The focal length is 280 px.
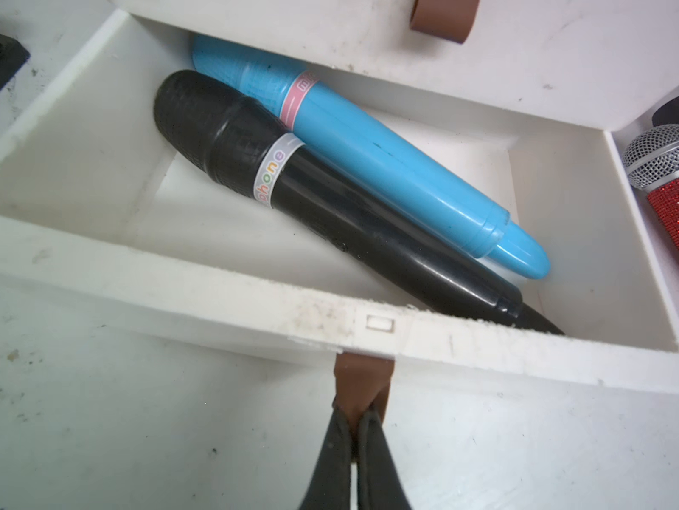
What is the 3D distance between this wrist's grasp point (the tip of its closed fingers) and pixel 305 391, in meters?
0.06

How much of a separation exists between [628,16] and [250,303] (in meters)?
0.16

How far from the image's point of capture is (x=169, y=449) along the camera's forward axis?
13.1 cm

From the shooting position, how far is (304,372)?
0.15 m

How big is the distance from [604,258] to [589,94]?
74 mm

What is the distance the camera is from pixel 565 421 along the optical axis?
15.9 cm

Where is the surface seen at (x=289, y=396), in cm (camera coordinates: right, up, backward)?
(-2.5, -6.6, -14.5)

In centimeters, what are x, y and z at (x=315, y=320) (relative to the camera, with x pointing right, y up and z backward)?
(-0.7, -1.8, -8.4)

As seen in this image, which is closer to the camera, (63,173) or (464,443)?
(63,173)

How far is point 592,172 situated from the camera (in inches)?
5.86

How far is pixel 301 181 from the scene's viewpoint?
139mm

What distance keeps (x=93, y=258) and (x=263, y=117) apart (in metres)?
0.09

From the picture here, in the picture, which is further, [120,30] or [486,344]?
[120,30]

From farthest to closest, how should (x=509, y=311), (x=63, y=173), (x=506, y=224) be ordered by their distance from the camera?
(x=506, y=224) > (x=509, y=311) > (x=63, y=173)

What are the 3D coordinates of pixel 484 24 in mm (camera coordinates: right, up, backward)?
(56, 84, -106)

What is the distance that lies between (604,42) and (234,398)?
214 mm

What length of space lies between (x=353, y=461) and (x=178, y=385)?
0.332 ft

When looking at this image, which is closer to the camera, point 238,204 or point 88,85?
point 88,85

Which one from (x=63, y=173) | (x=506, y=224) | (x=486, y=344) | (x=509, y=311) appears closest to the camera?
(x=486, y=344)

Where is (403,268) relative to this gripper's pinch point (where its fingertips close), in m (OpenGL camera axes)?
(0.026, 0.043, -0.043)

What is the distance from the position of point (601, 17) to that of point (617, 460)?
21.0cm

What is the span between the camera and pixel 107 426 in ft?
0.43

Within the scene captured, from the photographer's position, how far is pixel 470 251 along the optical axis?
0.525ft

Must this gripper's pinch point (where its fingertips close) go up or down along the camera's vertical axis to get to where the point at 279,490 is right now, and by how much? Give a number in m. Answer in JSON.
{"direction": "down", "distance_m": 0.049}

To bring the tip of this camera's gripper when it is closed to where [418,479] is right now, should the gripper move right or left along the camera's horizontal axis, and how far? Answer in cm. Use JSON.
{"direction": "right", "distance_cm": 3.3}

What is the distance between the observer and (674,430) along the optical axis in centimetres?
16.7

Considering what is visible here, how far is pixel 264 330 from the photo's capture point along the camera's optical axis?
0.269 feet
